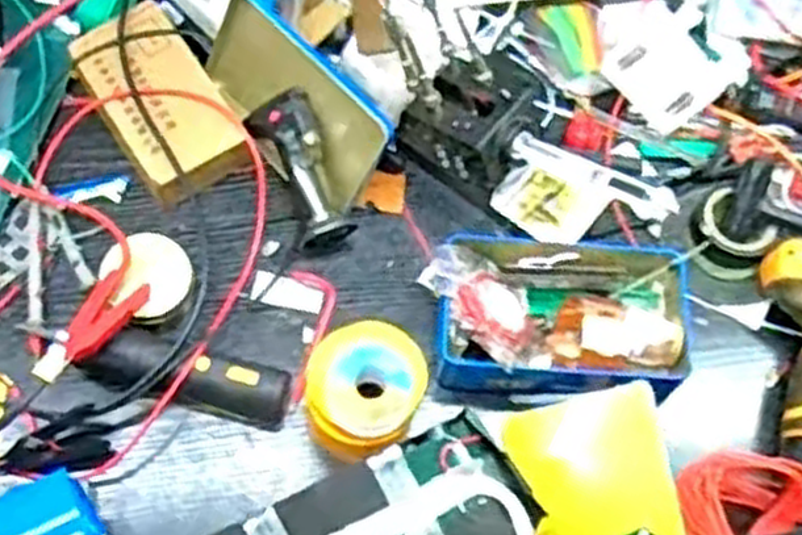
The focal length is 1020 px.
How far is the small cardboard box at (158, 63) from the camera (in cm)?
79.4
